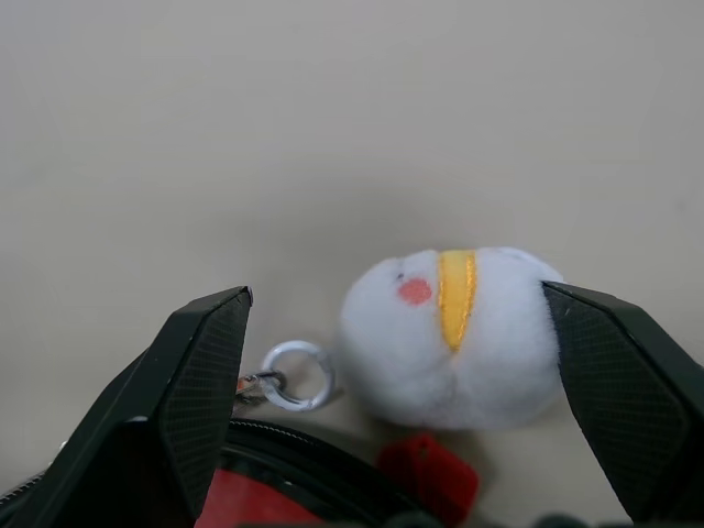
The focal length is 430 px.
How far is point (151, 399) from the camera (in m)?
0.06
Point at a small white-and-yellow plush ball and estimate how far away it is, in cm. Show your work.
Position in the image: (452, 337)
Endpoints: (341, 338), (556, 338)
Span in the image = 556 - 341 = 215 px
True span ≈ 4.7 cm
Depth = focal length * true span / span in the image = 430 * 4.7 / 215 = 9.4 cm
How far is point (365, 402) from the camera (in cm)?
10.4
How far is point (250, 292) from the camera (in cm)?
9.8
